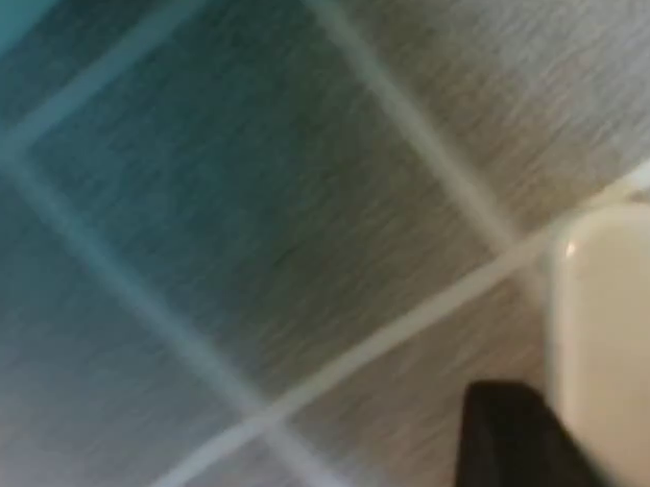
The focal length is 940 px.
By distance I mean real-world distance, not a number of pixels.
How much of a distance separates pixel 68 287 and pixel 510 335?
0.180 ft

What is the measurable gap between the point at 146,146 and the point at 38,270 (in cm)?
2.2

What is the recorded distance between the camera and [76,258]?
114mm

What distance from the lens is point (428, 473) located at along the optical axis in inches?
4.98

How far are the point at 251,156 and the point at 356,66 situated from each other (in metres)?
0.02

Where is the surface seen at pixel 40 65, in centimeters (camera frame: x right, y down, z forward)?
(-3.2, -2.0, 10.5)

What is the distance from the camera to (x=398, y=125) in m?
0.11

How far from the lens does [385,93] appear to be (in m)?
0.11

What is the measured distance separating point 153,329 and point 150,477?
0.02 meters

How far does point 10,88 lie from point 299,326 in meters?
0.04

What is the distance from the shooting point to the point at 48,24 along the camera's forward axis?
103 mm

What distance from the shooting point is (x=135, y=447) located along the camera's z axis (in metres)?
0.12

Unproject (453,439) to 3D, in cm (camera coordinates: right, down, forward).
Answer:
(1.6, 2.5, 12.5)

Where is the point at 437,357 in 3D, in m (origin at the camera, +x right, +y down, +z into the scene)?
(0.014, 0.014, 0.120)

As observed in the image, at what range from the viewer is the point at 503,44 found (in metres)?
0.11

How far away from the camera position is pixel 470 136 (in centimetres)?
11.0

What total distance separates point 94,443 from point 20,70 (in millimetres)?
50

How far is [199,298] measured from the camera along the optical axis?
11.7cm
